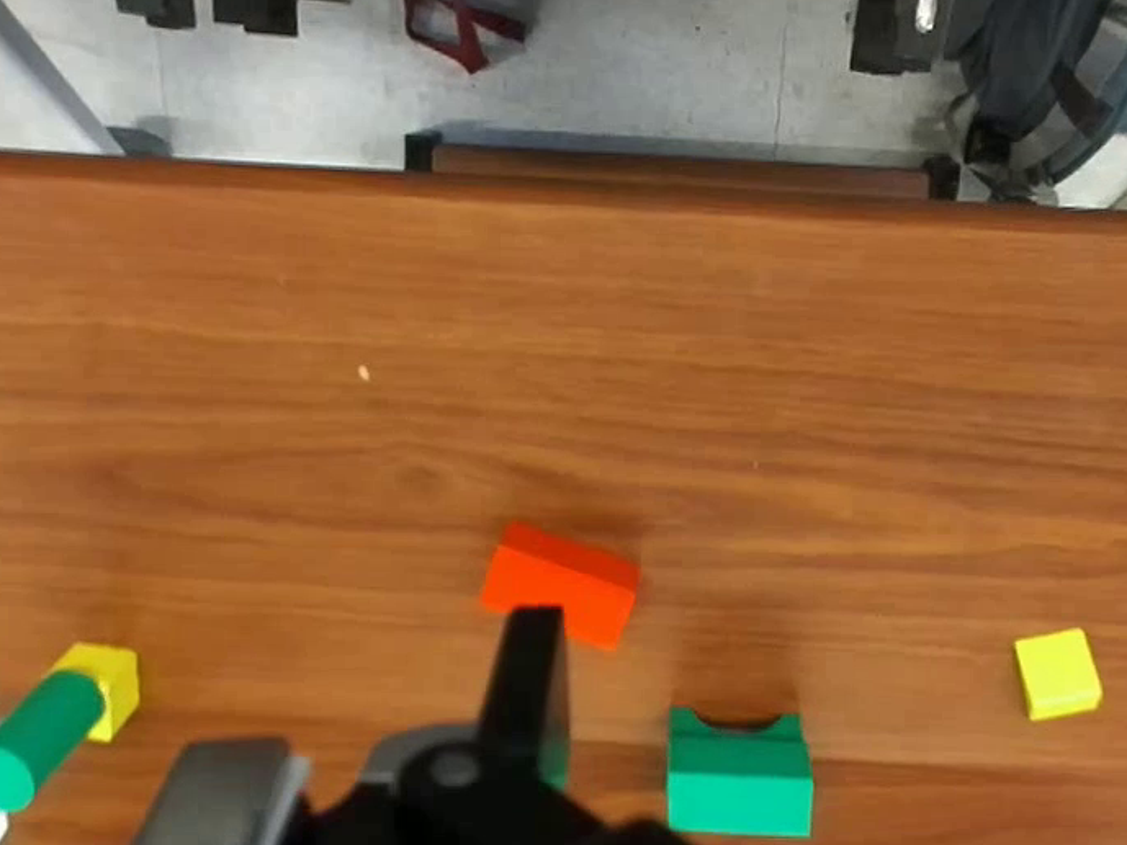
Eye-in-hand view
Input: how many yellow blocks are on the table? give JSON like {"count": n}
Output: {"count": 2}
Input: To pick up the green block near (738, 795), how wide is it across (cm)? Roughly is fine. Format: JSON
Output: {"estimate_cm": 6}
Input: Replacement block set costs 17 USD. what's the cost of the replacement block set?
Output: The replacement block set costs 17 USD.
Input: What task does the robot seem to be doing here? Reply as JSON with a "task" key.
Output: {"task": "picking up or arranging coloured blocks on a table"}
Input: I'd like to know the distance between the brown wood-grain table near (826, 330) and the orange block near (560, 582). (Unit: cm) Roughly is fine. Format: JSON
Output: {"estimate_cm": 15}
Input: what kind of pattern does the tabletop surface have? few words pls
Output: brown wood grain
